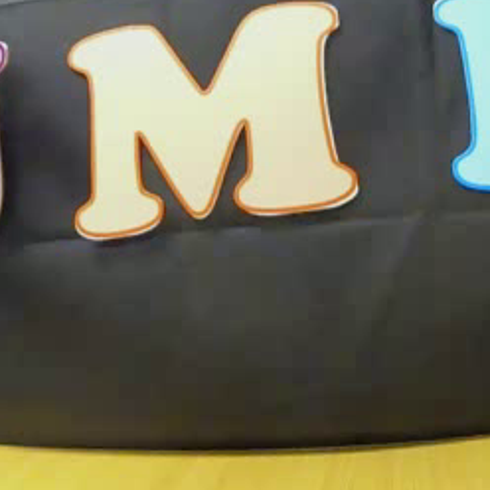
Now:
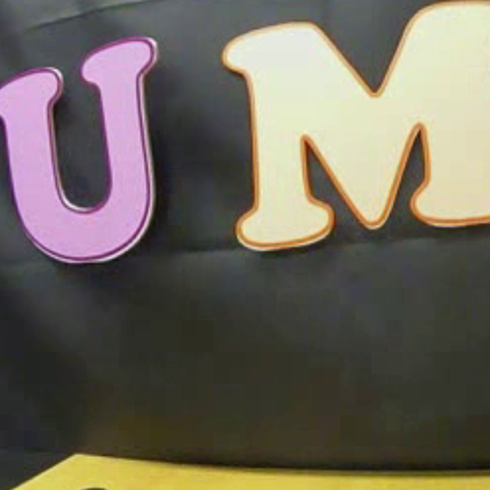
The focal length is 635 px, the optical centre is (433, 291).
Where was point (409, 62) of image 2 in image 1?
[238, 61]
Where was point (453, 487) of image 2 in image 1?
[280, 464]
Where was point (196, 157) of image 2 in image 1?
[41, 153]
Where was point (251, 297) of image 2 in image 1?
[90, 285]
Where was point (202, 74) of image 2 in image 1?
[50, 74]
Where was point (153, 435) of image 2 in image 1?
[8, 422]
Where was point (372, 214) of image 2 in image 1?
[198, 205]
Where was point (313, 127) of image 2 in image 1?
[146, 124]
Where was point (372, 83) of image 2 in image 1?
[202, 82]
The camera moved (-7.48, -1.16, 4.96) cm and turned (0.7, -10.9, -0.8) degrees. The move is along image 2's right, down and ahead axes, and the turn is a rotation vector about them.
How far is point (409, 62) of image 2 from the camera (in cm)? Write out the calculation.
Match in image 1: (238, 61)
Lens distortion: too large to triangulate
Estimated depth: about 75.6 cm
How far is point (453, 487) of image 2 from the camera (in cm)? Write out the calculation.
Match in image 1: (280, 464)
Lens distortion: too large to triangulate
Estimated depth: about 74.8 cm
